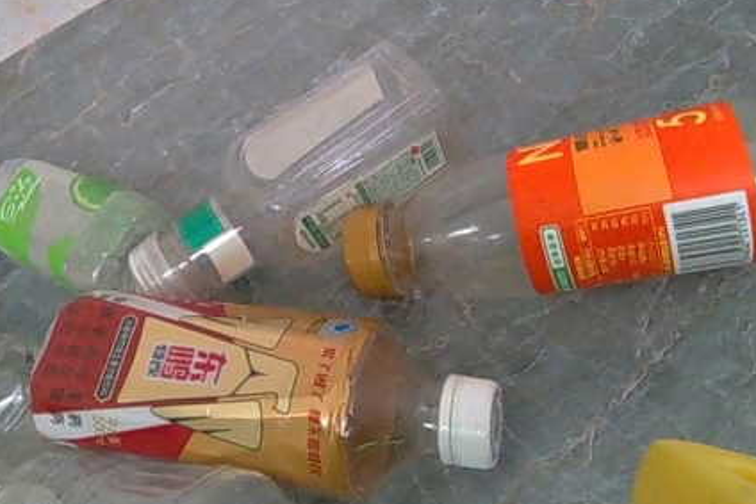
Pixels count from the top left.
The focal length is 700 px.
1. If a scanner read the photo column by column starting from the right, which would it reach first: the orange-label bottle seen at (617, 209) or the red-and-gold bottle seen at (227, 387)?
the orange-label bottle
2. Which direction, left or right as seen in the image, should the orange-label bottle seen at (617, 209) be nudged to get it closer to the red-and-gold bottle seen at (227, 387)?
left
